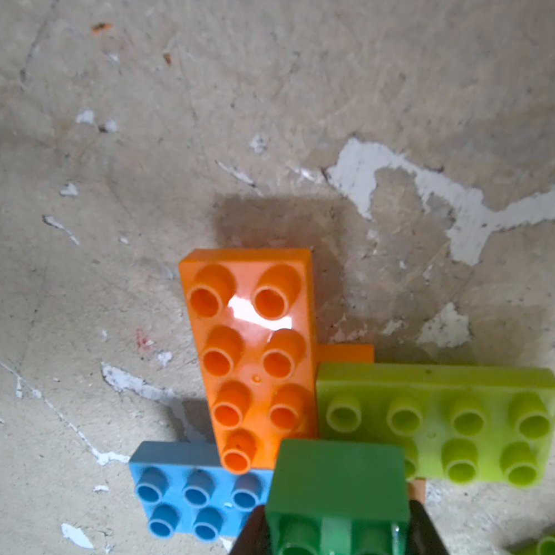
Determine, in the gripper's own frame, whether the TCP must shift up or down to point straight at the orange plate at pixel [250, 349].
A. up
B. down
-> A.
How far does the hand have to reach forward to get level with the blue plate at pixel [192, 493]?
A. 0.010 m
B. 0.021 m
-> B.
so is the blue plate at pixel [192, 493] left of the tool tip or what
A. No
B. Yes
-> B.
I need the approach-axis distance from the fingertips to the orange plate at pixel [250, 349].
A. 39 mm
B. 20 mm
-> B.
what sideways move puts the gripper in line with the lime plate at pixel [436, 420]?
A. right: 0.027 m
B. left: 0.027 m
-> A.
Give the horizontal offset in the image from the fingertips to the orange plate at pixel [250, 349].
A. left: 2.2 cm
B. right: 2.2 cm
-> A.
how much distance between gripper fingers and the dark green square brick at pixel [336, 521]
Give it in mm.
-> 14 mm.
